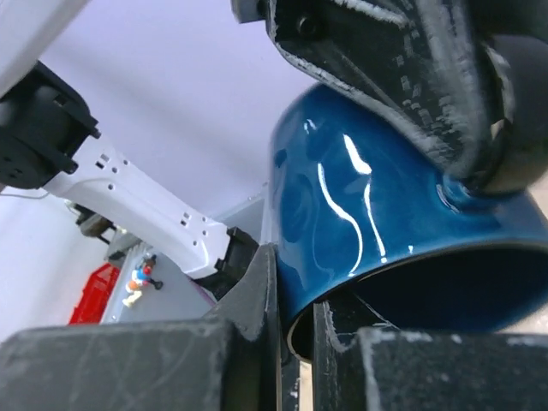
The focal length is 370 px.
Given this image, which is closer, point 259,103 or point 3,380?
point 3,380

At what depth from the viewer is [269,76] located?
61.9 centimetres

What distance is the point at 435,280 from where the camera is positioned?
144 millimetres

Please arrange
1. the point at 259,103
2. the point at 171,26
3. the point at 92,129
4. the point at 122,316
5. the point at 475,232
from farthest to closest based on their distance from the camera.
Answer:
the point at 122,316 > the point at 259,103 > the point at 171,26 > the point at 92,129 > the point at 475,232

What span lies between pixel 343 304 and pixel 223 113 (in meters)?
0.628

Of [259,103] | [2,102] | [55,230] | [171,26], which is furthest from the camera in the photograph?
[55,230]

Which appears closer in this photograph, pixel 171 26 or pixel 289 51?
pixel 289 51

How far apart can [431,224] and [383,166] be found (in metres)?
0.021

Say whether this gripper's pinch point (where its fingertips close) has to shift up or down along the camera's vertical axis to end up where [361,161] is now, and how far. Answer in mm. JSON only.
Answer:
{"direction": "up", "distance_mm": 40}

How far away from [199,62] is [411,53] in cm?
58.6

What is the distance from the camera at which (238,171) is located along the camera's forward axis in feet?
2.529

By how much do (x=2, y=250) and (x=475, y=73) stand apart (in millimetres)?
2124

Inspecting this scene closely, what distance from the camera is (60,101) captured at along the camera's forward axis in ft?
1.164

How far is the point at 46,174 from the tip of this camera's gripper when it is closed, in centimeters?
29.7

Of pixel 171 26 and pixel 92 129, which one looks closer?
pixel 92 129

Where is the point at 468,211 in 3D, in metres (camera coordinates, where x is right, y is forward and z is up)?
(0.046, 0.083, -0.001)

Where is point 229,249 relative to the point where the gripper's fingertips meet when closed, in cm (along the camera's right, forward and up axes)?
(-6.3, 32.2, -2.7)

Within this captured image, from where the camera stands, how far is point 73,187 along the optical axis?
1.208 ft

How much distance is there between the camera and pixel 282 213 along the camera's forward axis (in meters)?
0.116

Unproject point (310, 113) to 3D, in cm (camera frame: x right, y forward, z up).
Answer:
(1.2, 12.0, 3.0)

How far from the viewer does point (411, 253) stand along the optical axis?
84mm

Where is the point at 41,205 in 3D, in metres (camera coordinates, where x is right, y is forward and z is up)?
(-1.134, 1.898, -0.002)

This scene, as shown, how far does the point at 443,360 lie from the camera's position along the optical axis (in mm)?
31

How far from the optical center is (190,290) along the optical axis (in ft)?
2.455

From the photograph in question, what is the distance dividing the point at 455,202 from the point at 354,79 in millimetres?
42

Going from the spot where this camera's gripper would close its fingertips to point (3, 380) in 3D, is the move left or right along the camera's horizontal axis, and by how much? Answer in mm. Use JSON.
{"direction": "left", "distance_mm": 33}
